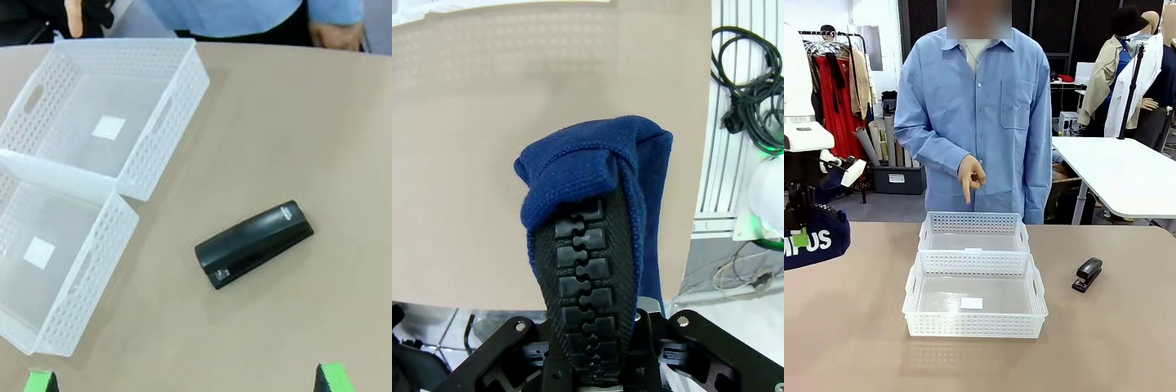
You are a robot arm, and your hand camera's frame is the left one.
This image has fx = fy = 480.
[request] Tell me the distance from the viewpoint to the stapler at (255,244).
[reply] 45.7 cm or so.
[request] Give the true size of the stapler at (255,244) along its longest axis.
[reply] 11.0 cm.
